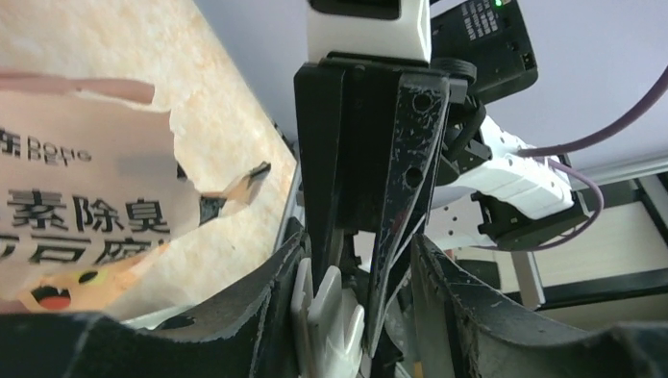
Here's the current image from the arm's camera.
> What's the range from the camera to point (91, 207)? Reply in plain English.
The estimated depth of point (91, 207) from the camera is 21.8 cm.
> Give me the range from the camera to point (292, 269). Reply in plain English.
In camera coordinates, point (292, 269) has a depth of 11.5 cm.
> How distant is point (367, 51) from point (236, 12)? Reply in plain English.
The distance separating point (236, 12) and point (367, 51) is roughly 60.8 cm.
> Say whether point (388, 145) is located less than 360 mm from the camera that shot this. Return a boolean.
true
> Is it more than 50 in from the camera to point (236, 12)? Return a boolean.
false
